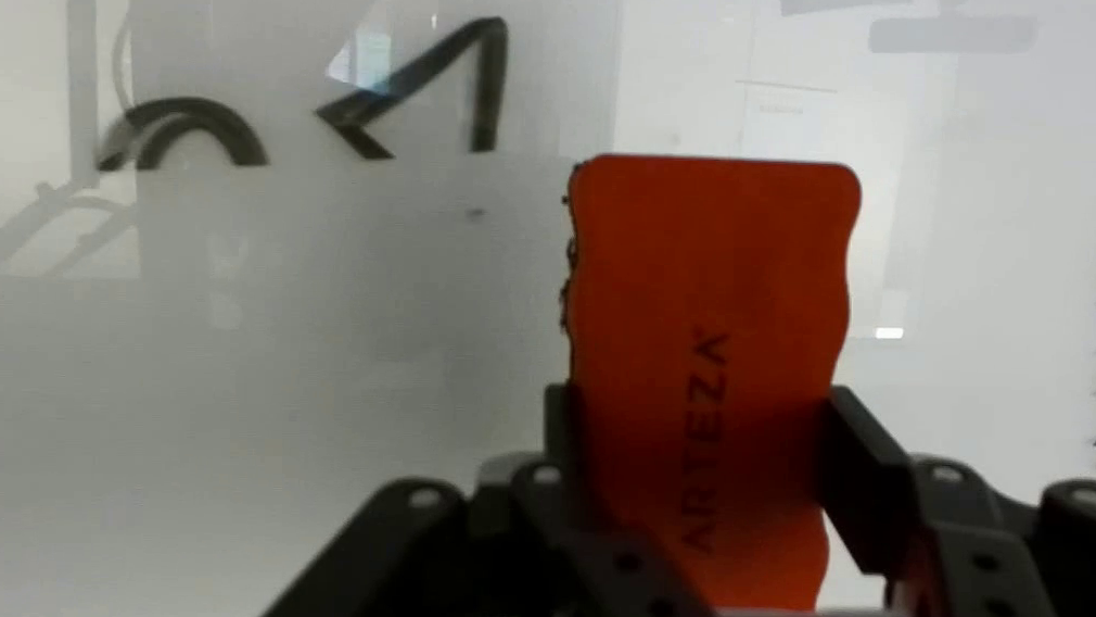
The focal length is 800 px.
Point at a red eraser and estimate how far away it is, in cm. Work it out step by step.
Pixel: (711, 268)
Opposite edges: (569, 376), (829, 388)
Span in the image = √((829 - 569)² + (388 - 376)²) = 260 px
Physical span ≈ 5.0 cm
Distance from the camera = focal length × physical span / span in the image = 800 × 5.0 / 260 = 15.4 cm
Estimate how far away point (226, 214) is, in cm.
20.5
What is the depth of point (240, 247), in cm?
20.8
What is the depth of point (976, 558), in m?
0.097
